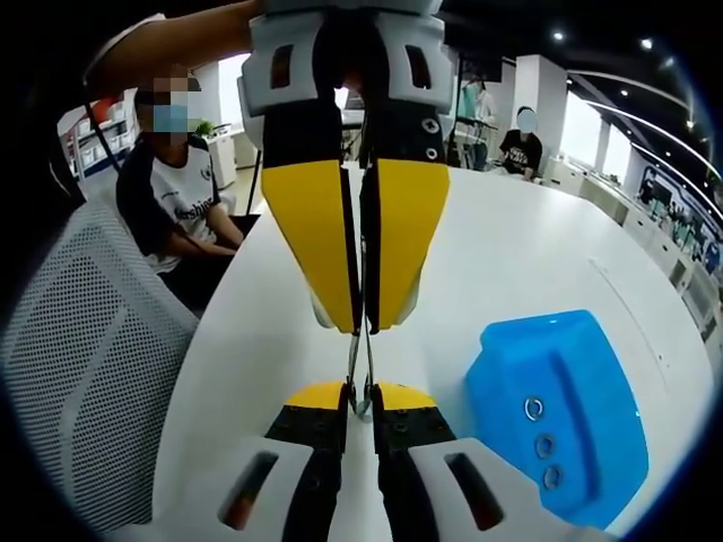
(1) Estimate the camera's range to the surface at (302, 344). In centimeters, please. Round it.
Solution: 18
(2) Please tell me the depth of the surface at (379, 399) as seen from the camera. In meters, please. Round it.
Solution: 0.09
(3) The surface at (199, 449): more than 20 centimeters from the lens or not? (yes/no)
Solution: No.
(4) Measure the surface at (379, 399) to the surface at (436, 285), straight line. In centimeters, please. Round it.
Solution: 16
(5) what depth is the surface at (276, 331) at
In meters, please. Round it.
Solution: 0.18
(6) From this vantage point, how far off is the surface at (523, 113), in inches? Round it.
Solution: 50
